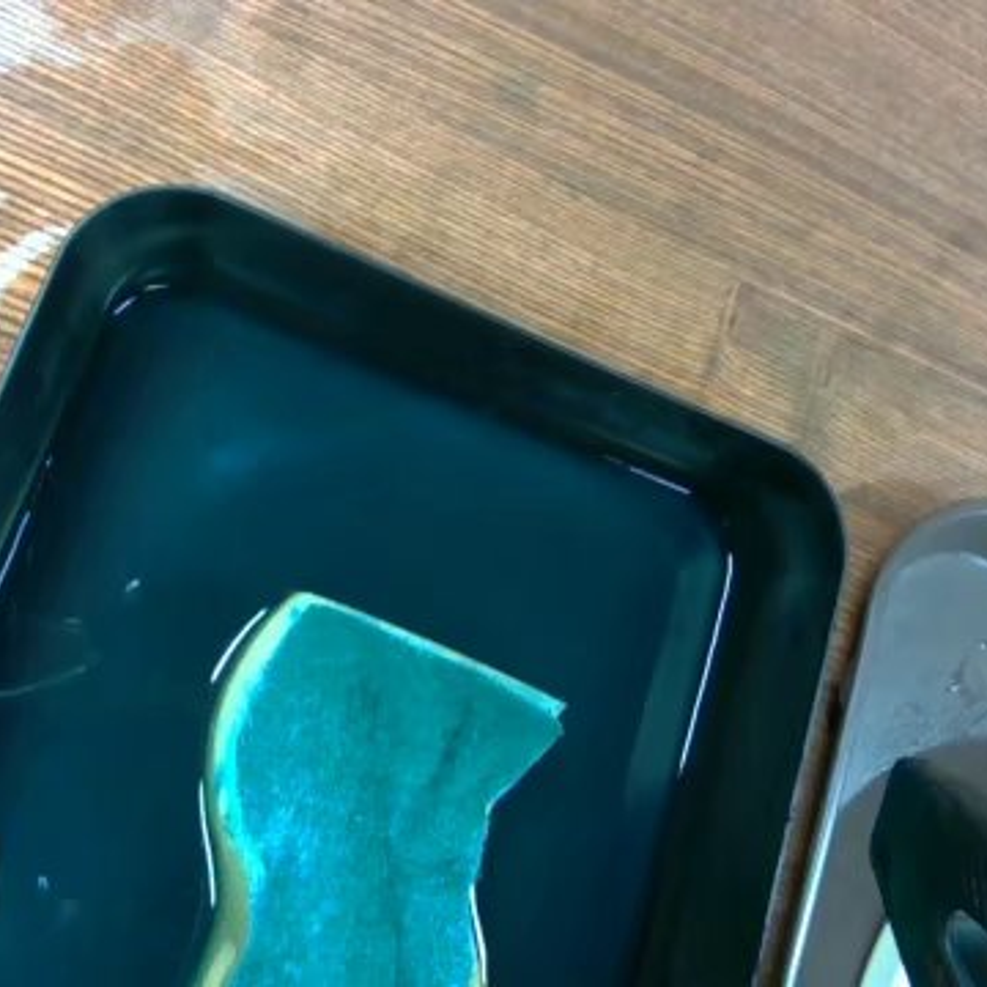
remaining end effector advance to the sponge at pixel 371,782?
0.067 m
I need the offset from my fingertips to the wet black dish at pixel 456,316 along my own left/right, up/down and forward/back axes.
0.006 m to the right, 0.022 m up, 0.120 m forward
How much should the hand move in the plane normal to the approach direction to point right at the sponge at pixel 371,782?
0.012 m to the left, 0.061 m down
